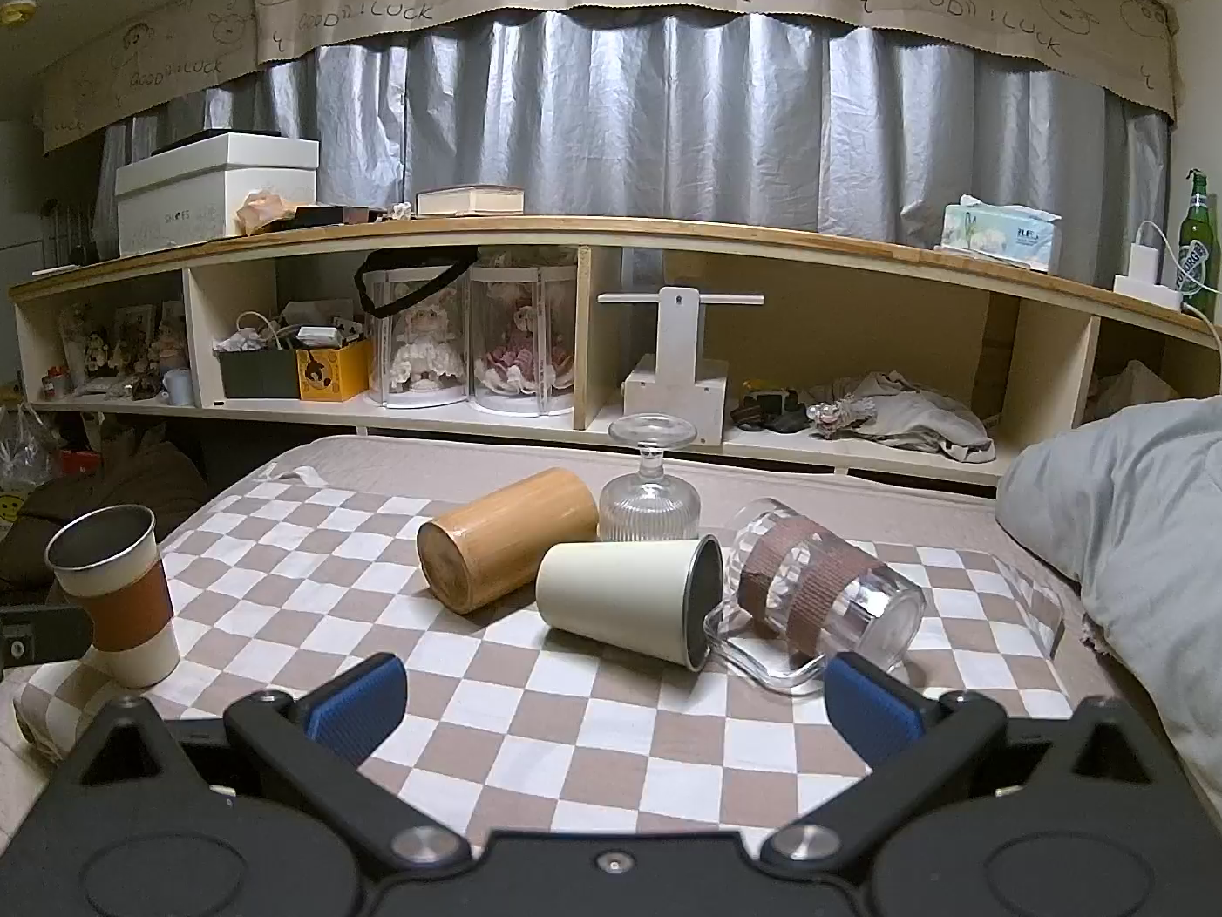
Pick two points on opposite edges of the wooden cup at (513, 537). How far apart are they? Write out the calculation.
Physical size ≈ 13.6 cm
Endpoints: (425, 577), (594, 501)
Apparent size = sqrt((594 - 425)^2 + (577 - 501)^2) = 185 px
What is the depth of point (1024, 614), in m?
0.446
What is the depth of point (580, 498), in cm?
48.3
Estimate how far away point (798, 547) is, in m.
0.397
